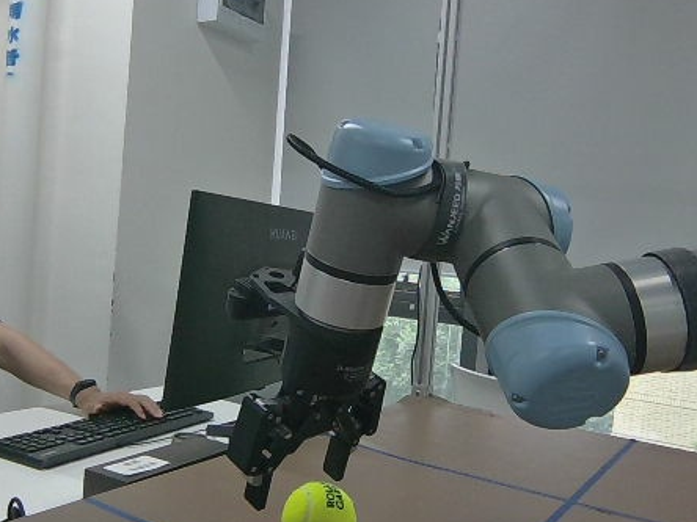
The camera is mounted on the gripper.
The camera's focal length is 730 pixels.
Operator: Estimate how far from the lens the spot at (x=611, y=68) is. Answer in a sentence.
Robot: That's 2.50 m.
Operator: I'd like the distance from the camera to the ball seen at (x=321, y=519). Tell me briefly.
Robot: 0.65 m or so.
Operator: How far is the spot at (x=445, y=101) from where the picture was taken? Answer in a sentence.
Robot: Its depth is about 1.43 m.
Operator: distance camera the spot at (x=91, y=65)
Tell me briefly.
Robot: Approximately 2.37 m.
Operator: Which is closest to the camera between the spot at (x=214, y=271) and the spot at (x=317, y=488)? Tell me briefly.
Robot: The spot at (x=317, y=488).
Operator: Would the spot at (x=189, y=181) be more than 6 m from the camera in this shot? True or false?
Robot: False.
Operator: How far are the ball seen at (x=321, y=519) and the spot at (x=91, y=65) from each other? Tell me briefly.
Robot: roughly 2.09 m
Operator: What's the z-distance of the spot at (x=82, y=19) from the camera? Tell me briefly.
Robot: 2.39 m from the camera.
